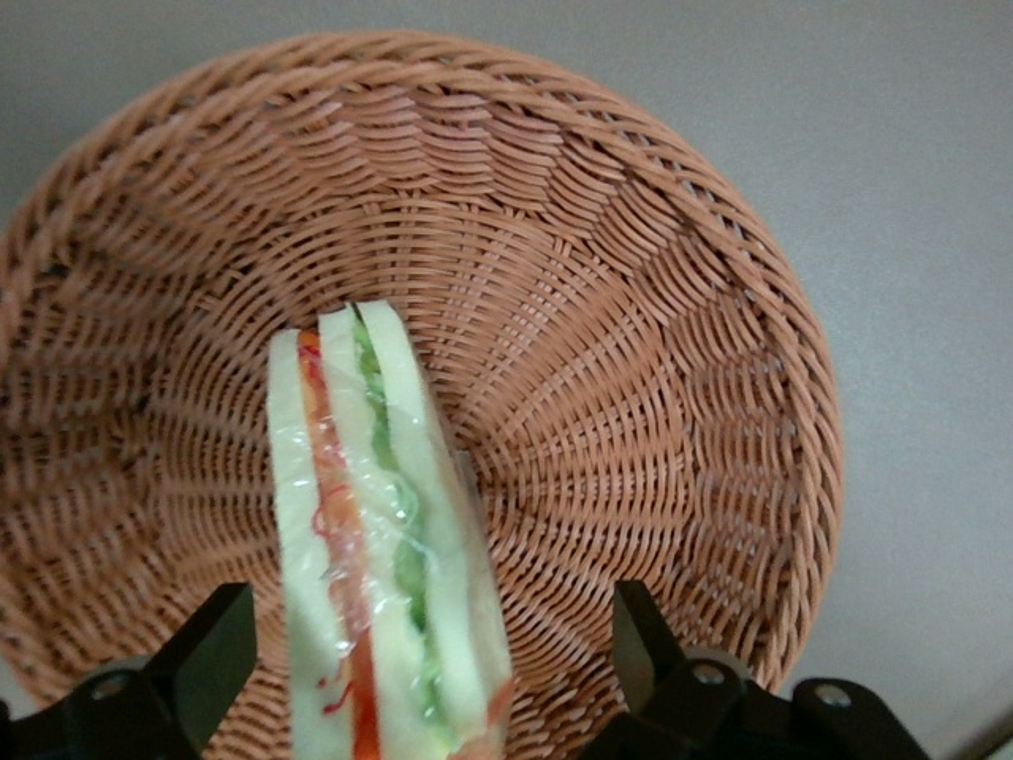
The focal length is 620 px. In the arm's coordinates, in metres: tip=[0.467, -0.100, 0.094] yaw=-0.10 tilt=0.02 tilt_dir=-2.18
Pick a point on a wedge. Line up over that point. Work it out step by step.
Wedge: at (420, 665)
Going straight down, the gripper lands at: (469, 555)
Offset right in the image ≈ -0.012 m
Offset up in the image ≈ -0.022 m
Image right, in the arm's axes = (cos(yaw), sin(yaw)) = (cos(-0.10), sin(-0.10)) = (0.995, -0.100)
Image up, in the arm's axes = (-sin(yaw), cos(yaw)) = (0.100, 0.995)
Move = offset right × image right + offset up × image up = -0.012 × (0.995, -0.100) + (-0.022) × (0.100, 0.995) = (-0.014, -0.021) m
Goal = tip + move = (0.467, -0.100) + (-0.014, -0.021) = (0.453, -0.121) m
Length of the move = √((-0.014)² + (-0.021)²) = 0.025 m
Already lined up (within 0.02 m)? 0.025 ≥ 0.02, so no
